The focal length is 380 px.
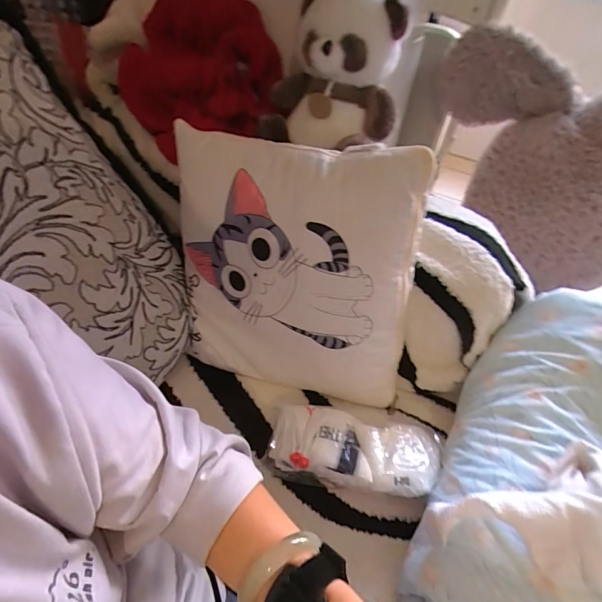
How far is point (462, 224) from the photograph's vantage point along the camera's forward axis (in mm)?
526

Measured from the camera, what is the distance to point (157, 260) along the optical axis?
0.546 metres

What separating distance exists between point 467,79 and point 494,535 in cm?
71.2

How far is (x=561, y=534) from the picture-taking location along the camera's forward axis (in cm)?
34.0

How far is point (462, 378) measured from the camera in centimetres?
55.1

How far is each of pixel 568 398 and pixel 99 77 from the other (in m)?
0.883

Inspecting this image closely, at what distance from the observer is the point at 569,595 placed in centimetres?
34.1

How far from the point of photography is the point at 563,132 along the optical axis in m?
0.638

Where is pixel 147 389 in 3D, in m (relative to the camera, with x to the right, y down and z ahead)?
(-0.121, 0.070, 0.301)

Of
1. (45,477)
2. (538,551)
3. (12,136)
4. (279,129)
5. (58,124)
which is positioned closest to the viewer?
(45,477)

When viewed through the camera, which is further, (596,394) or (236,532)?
(596,394)

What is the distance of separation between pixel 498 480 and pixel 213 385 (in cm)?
39.0

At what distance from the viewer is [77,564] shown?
0.237 metres

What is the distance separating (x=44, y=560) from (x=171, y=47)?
1.967 feet

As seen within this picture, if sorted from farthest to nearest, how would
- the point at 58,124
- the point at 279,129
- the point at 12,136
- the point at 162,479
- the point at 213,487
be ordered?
1. the point at 279,129
2. the point at 58,124
3. the point at 12,136
4. the point at 213,487
5. the point at 162,479

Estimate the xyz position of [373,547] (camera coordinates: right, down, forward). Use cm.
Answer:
(8.4, 28.6, 44.4)

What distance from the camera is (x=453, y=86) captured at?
2.300 ft

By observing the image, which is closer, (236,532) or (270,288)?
(236,532)

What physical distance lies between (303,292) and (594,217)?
552 mm

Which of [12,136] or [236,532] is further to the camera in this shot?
[12,136]

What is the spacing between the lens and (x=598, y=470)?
37.3 cm

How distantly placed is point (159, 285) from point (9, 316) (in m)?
0.372

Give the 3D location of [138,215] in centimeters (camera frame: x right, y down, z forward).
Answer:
(-23.1, -12.2, 54.6)
